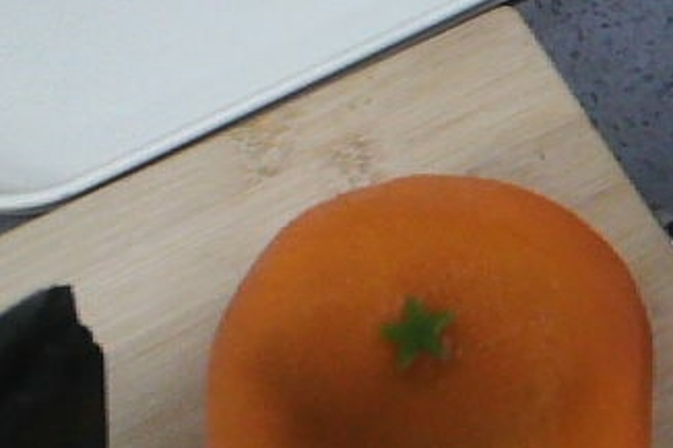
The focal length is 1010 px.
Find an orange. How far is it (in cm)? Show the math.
Pixel: (430, 378)
Edges: (209, 416), (649, 416)
Size in the image = 649 - 209 = 440 px
Actual size ≈ 6.7 cm
Distance = focal length × actual size / size in the image = 1010 × 6.7 / 440 = 15.4 cm
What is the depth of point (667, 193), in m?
0.232
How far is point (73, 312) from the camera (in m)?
0.100
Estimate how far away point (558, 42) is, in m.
0.250
